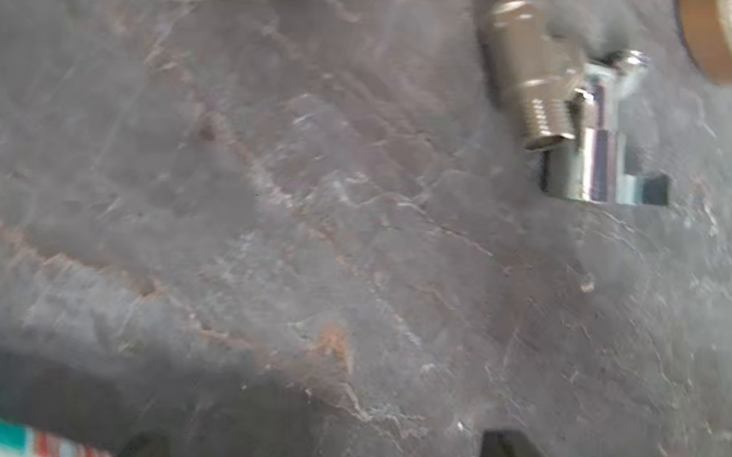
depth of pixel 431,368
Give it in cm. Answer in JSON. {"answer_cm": 23.9}
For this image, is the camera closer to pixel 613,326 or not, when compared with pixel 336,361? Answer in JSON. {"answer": false}
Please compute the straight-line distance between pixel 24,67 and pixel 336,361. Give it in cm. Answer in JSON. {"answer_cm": 13.6}
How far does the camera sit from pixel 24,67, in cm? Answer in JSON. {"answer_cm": 14.3}
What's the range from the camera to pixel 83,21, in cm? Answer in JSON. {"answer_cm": 14.9}
